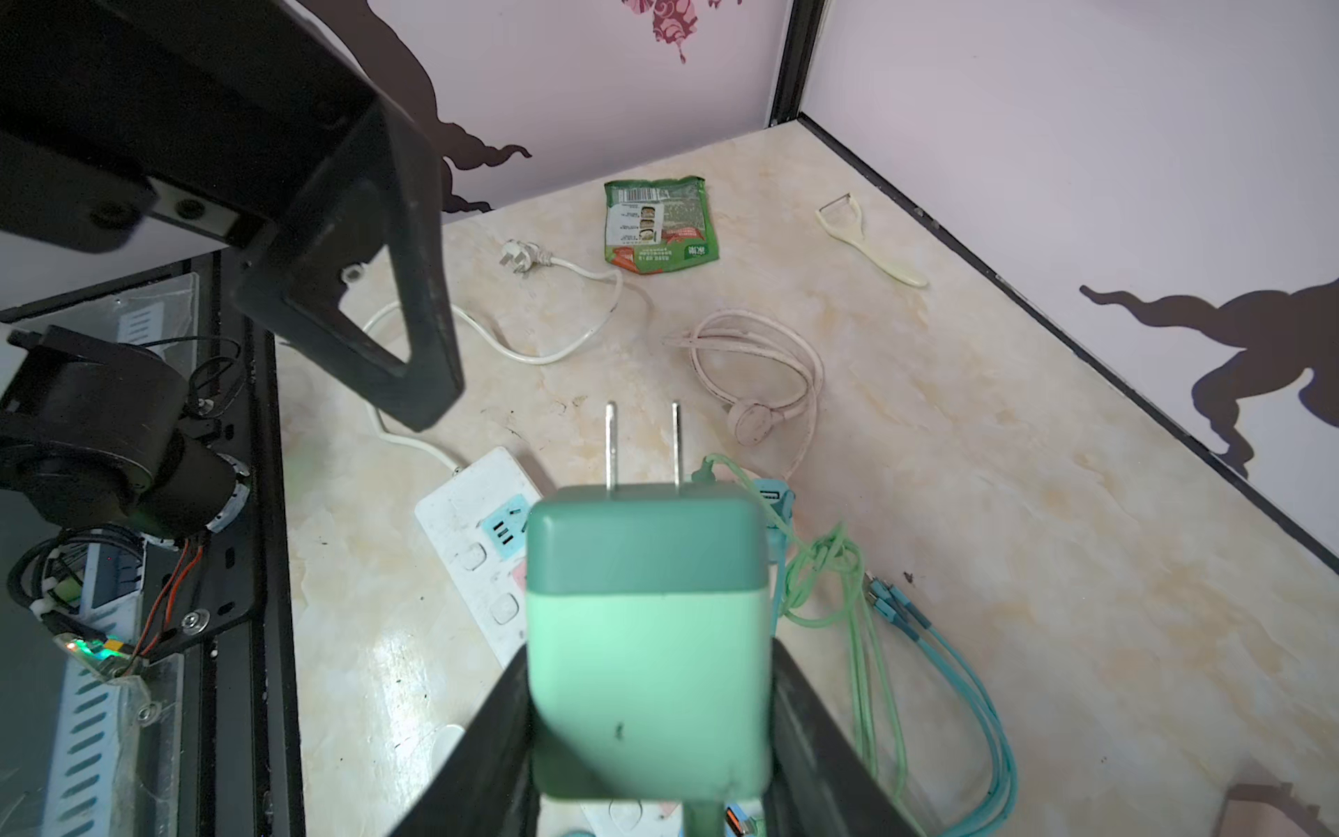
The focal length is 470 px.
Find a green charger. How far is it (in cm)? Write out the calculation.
Location: (648, 602)
Edge pixels: (527, 608), (770, 606)
Span in pixels = √((770 − 527)² + (608 − 606)²) = 243 px
Actual span ≈ 4.0 cm
Distance from the camera = focal length × actual span ÷ span in pixels = 470 × 4.0 ÷ 243 = 7.7 cm
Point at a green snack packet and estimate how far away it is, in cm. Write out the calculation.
Location: (657, 219)
Edge pixels: (605, 228), (710, 223)
Span in pixels = √((710 − 605)² + (228 − 223)²) = 105 px
Actual span ≈ 12.2 cm
Distance from the camera = focal length × actual span ÷ span in pixels = 470 × 12.2 ÷ 105 = 54.6 cm
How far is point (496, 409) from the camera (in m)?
0.42
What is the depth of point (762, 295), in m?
0.50
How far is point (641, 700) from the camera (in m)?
0.07
